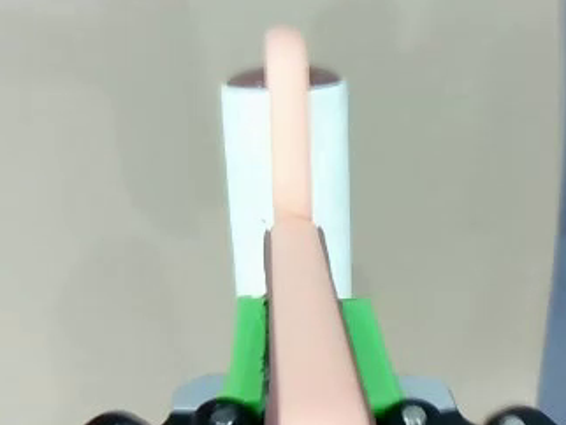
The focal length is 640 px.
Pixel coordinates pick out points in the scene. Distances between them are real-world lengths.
| point x=449, y=160–point x=552, y=50 distance | 3.9 inches |
| closer: point x=552, y=50 or the lint roller seen at x=250, y=187 | The lint roller seen at x=250, y=187 |
| est. distance point x=384, y=320 to the lint roller seen at x=250, y=187 | 7.7 inches |
| point x=394, y=116 distance from viewpoint | 14.3 inches |
| point x=452, y=194 distance from lens | 14.4 inches |
